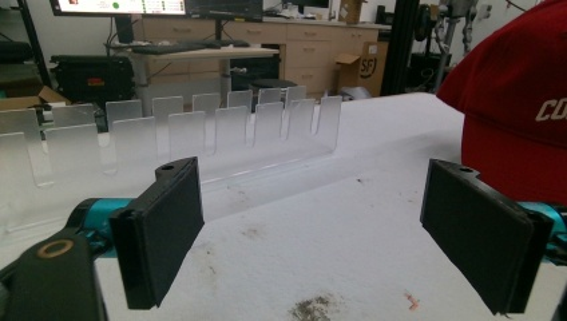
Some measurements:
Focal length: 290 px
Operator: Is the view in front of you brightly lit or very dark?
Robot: Brightly lit
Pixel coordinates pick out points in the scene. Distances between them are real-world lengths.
Operator: Please compute the straight-line distance between pixel (142, 205) and pixel (503, 305).
Robot: 9 cm
Operator: Please report the distance between the lens and the cap at (515, 87).
Robot: 27 cm
Operator: camera to pixel (142, 205) distance pls
Robot: 7 cm
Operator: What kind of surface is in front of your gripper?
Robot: A white tabletop with dark smudges
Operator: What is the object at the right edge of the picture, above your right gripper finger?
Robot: It is a red cap with white lettering.
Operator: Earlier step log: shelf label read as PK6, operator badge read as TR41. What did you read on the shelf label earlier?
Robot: The shelf label read PK6.
Operator: distance from the cap at (515, 87) to pixel (111, 191)?
Robot: 37 cm
